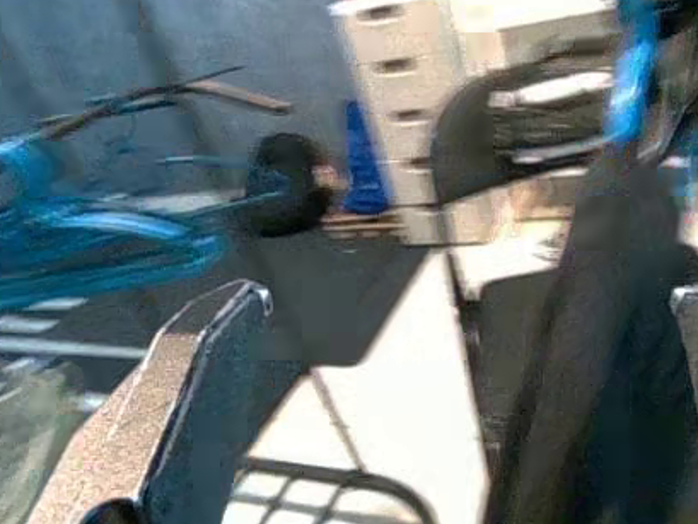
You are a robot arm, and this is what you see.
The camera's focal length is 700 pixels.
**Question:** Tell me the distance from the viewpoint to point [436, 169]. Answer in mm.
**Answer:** 992 millimeters.

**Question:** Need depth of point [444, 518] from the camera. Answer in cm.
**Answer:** 103.6 centimeters.

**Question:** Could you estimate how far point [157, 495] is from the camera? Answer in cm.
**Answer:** 7.2 centimeters.

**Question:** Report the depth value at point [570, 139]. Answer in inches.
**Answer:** 34.8 inches.

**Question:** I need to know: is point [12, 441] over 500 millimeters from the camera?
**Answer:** Yes.

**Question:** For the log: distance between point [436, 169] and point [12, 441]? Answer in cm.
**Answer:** 62.2 centimeters.

